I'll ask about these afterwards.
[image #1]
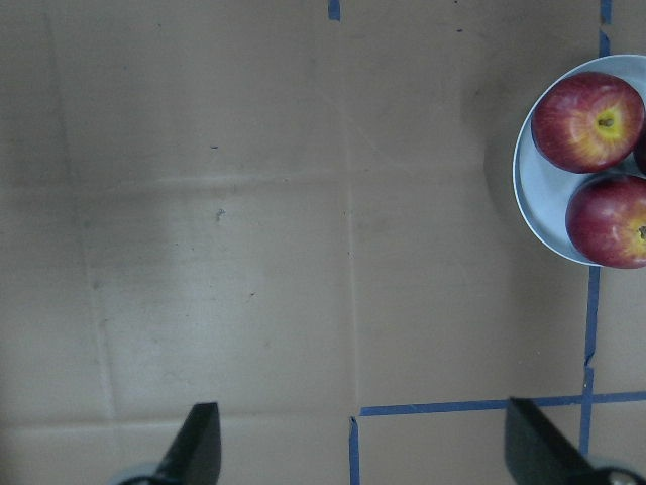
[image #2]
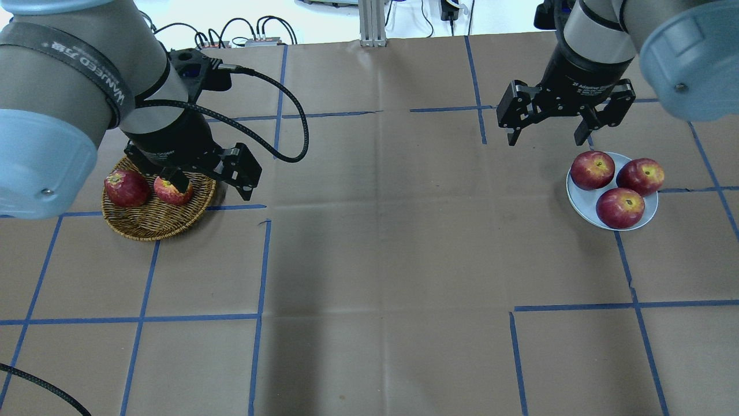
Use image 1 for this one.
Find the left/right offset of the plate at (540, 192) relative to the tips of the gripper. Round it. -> right: 19cm
